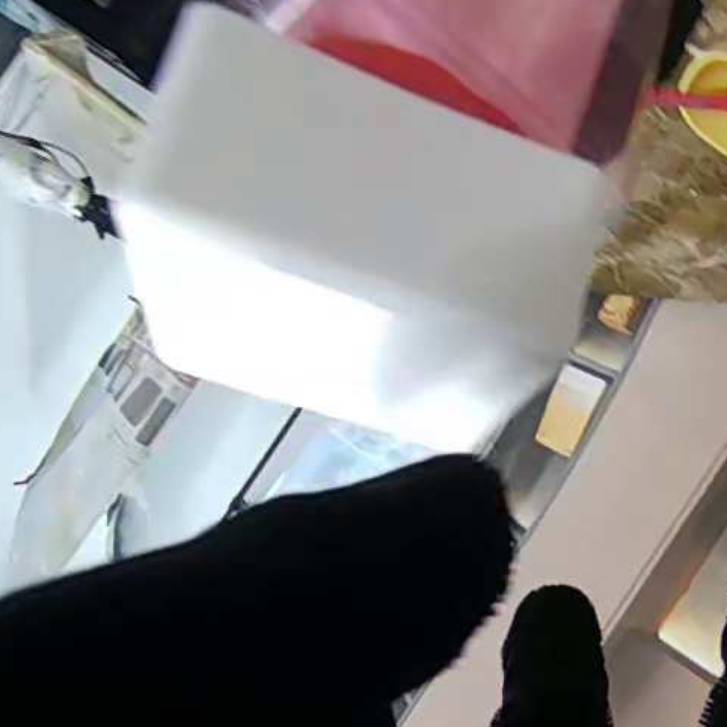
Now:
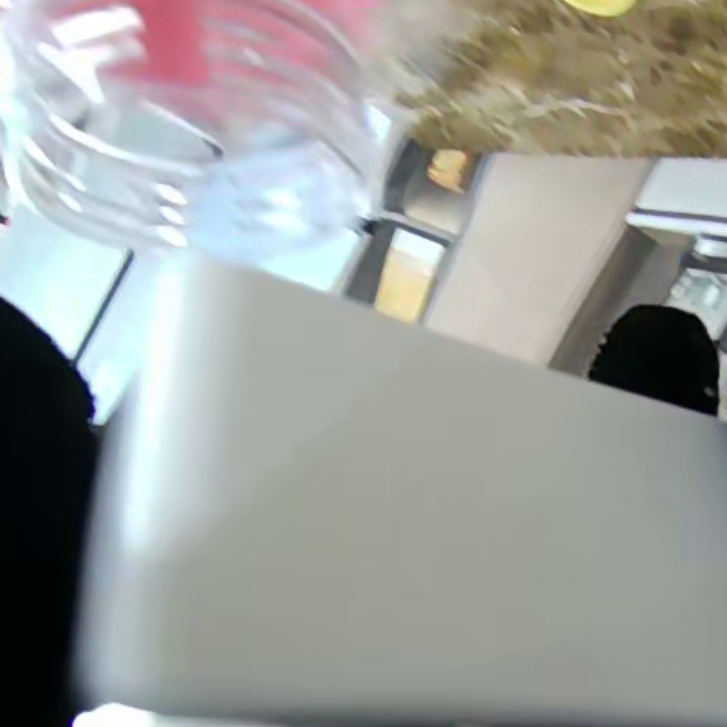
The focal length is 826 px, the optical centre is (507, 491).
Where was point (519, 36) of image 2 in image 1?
[697, 197]
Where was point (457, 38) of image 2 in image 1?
[639, 198]
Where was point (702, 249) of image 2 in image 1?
out of view
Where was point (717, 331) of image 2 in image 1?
out of view
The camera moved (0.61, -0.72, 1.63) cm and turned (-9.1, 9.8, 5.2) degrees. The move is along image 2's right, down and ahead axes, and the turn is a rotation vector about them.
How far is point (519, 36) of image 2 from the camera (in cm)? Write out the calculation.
In image 1: (697, 197)
Lens distortion: small
With the camera's turn undone = (697, 197) rotated by (9.1, -9.8, -5.2) degrees = (526, 37)
Shift in x = 526 - 519 = 7 px, too small to triangulate
Estimated depth ~ 63.1 cm
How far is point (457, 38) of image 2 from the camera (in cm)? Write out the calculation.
In image 1: (639, 198)
Lens distortion: small
With the camera's turn undone = (639, 198) rotated by (9.1, -9.8, -5.2) degrees = (466, 39)
Shift in x = 466 - 457 = 9 px, too small to triangulate
Estimated depth ~ 67.4 cm
